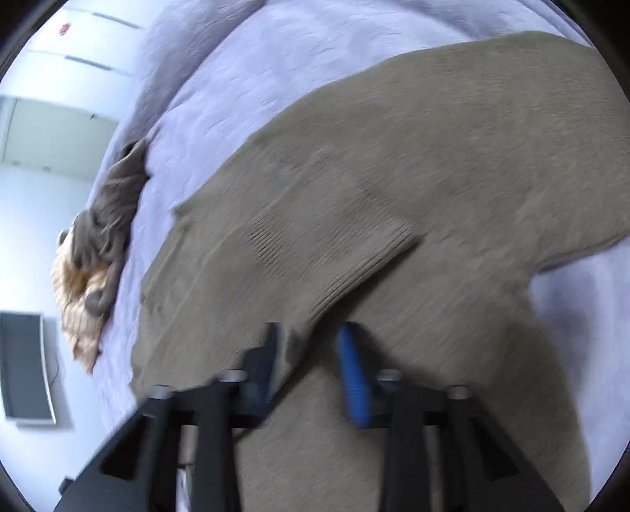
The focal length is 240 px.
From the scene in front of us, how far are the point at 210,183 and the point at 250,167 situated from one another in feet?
0.178

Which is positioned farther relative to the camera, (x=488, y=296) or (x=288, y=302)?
(x=288, y=302)

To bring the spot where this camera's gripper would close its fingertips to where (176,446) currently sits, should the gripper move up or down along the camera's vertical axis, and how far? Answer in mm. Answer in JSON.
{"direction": "down", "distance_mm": 20}

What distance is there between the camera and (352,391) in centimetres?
7.3

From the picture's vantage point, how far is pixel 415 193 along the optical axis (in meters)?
0.103

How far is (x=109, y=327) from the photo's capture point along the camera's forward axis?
0.441 meters

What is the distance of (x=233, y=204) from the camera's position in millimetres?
168

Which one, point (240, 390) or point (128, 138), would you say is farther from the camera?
point (128, 138)

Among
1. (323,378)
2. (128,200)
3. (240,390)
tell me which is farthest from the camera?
(128,200)

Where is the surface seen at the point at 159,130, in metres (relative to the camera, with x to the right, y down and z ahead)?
(-0.294, -0.267, 0.352)

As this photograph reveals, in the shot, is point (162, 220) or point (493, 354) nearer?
point (493, 354)

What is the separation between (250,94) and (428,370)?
0.272 m

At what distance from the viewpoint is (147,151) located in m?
0.361

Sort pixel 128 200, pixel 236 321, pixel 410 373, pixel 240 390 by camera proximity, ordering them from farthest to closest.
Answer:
pixel 128 200
pixel 236 321
pixel 410 373
pixel 240 390

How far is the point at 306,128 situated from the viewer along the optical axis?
0.458 feet

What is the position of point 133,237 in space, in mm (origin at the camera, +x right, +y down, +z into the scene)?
(-322, -53, 355)

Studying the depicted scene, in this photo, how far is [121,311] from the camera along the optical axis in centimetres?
36.3

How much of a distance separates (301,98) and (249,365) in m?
0.177

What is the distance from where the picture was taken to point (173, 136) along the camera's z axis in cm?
29.7

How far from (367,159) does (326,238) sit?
4.8 centimetres

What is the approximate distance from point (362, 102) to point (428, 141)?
0.050 metres

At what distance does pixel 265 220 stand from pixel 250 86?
176 mm

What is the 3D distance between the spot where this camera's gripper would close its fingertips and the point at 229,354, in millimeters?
66

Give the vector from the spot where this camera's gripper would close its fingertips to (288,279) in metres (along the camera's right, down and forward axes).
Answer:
(-0.012, -0.030, 0.003)

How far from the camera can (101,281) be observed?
0.393 m

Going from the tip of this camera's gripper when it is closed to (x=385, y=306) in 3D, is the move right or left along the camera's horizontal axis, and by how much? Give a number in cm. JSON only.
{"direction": "right", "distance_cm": 3.4}

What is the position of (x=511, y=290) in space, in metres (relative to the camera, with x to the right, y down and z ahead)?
(0.085, 0.010, 0.076)
